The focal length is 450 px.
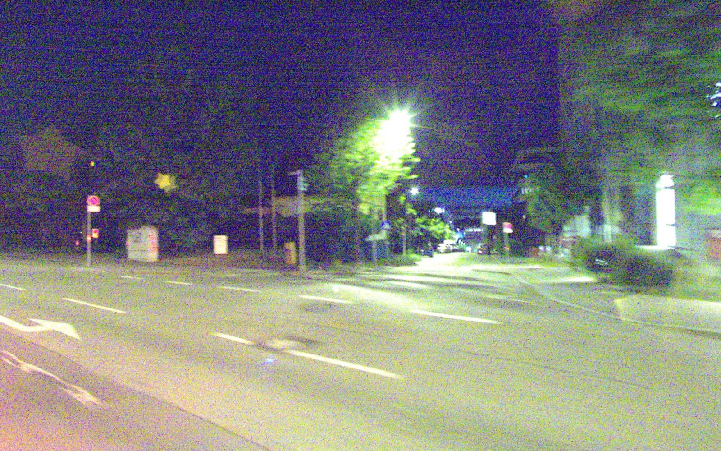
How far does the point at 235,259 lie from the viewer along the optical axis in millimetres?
22344

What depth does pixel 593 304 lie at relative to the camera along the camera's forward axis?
29.3 ft

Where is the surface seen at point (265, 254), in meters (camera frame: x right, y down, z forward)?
(-5.43, 1.58, 25.25)

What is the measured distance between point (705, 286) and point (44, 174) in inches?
1294

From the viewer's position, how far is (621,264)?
45.4 feet

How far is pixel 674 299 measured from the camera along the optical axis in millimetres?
8752

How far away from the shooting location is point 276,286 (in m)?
11.1

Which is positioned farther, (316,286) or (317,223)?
(317,223)

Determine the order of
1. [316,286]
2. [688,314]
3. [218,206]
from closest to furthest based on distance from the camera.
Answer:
1. [688,314]
2. [316,286]
3. [218,206]

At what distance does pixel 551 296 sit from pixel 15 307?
1115 cm

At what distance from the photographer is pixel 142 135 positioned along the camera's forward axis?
19936 millimetres

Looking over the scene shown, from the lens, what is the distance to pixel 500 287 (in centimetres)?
1260

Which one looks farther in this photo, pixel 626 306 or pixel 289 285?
pixel 289 285

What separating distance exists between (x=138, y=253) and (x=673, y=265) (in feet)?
69.6

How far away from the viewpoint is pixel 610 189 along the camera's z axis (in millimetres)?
31552

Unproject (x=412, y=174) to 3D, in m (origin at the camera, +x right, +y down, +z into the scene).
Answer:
(2.73, -2.60, 23.91)

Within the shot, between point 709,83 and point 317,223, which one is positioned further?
point 317,223

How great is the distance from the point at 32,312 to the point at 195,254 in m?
14.7

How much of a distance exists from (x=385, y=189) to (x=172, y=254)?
11453 mm

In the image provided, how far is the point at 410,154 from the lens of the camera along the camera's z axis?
24076mm

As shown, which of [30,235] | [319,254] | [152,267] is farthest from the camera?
[30,235]

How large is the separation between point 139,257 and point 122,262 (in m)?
1.04

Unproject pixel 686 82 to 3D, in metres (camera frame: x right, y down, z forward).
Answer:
(4.95, -2.11, 7.12)
